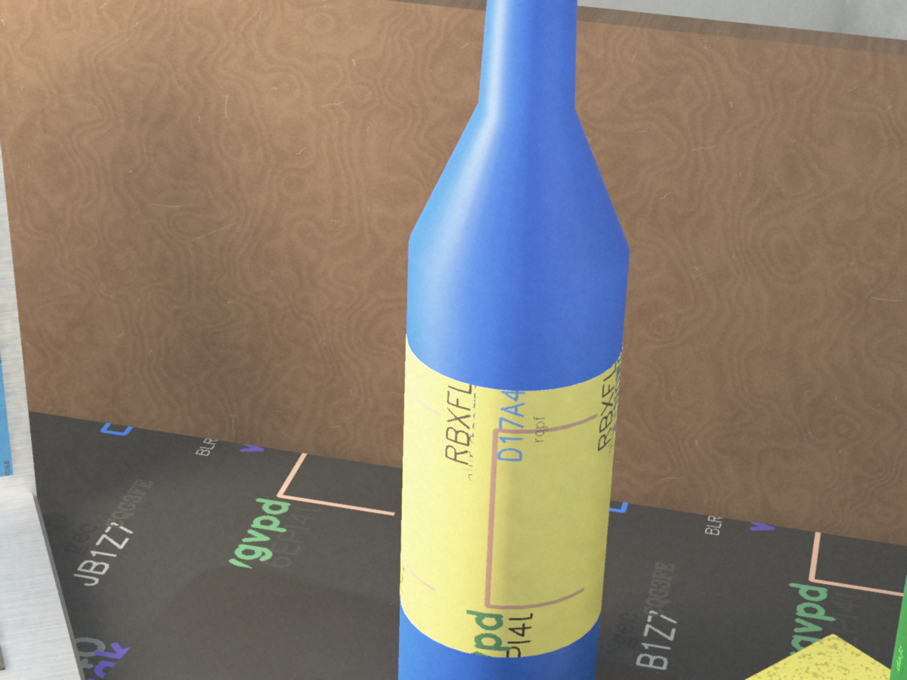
- range to the surface at (393, 543): 0.85 meters
- measured depth of the surface at (546, 31): 0.63 meters
- the surface at (558, 608) depth: 0.71 meters
- range to the surface at (409, 539): 0.72 meters
- distance between the surface at (525, 139) and the surface at (393, 543): 0.27 meters
- measured distance the surface at (494, 205) to the surface at (505, 344): 0.05 meters
